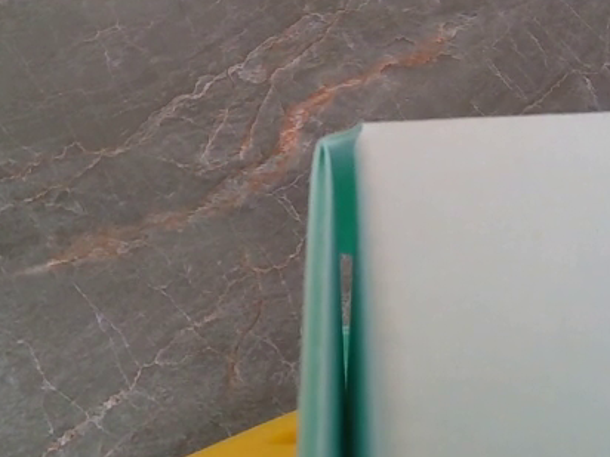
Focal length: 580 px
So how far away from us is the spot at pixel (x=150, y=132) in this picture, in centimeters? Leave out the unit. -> 20.8
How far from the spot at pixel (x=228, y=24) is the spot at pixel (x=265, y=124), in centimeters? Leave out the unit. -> 4.2
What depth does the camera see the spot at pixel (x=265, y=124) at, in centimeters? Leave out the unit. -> 21.3
